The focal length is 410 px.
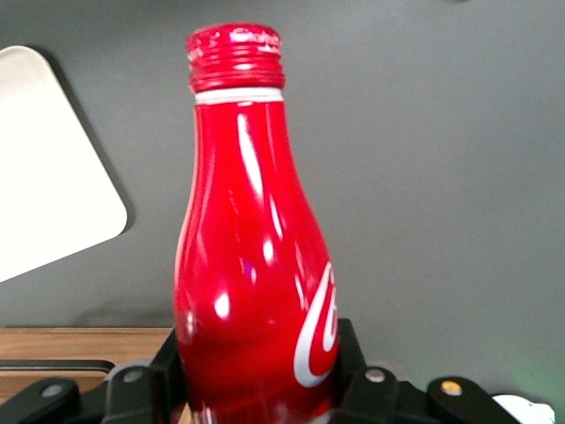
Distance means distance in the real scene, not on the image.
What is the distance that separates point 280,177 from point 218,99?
0.090ft

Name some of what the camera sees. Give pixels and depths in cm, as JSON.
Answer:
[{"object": "tray", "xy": [14, 175], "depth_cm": 54.0}, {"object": "coke bottle", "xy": [251, 261], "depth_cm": 11.1}]

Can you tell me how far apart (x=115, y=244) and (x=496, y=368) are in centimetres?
61.8

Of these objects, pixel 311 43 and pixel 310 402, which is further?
pixel 311 43

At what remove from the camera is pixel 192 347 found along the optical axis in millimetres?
118

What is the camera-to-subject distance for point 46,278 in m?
0.586

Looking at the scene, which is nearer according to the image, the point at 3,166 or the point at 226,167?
the point at 226,167

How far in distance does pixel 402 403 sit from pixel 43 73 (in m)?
0.559

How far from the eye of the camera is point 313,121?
532 millimetres

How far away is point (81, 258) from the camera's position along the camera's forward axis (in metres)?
0.579

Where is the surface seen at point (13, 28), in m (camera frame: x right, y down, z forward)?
(-0.325, -0.222, 0.487)

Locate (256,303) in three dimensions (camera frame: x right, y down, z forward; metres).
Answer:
(-0.007, 0.024, 0.111)

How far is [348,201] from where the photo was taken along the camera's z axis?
56.7 cm

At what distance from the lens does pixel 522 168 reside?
562mm

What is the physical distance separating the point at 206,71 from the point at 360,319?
0.570 m

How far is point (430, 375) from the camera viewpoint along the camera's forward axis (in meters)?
0.663

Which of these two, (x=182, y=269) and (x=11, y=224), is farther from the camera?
(x=11, y=224)

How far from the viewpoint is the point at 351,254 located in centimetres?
59.3
